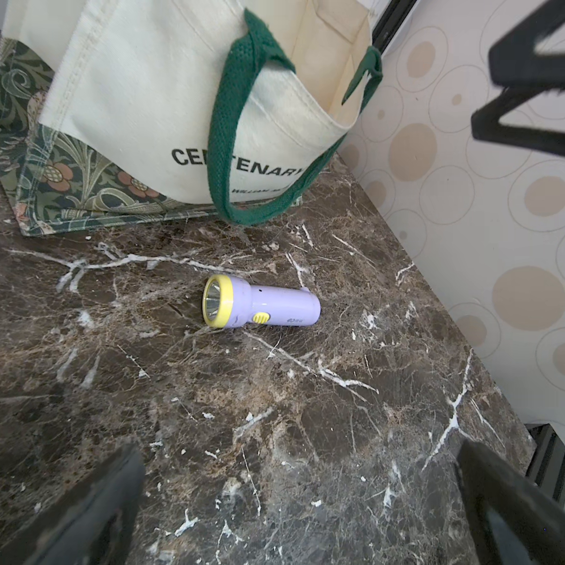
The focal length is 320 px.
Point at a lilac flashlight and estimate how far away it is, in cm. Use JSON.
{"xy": [239, 302], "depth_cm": 27.8}
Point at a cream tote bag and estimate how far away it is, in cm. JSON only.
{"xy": [167, 108], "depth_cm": 20.5}
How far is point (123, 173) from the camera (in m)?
0.252
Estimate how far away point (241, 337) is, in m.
0.309
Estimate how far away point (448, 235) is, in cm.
61.8
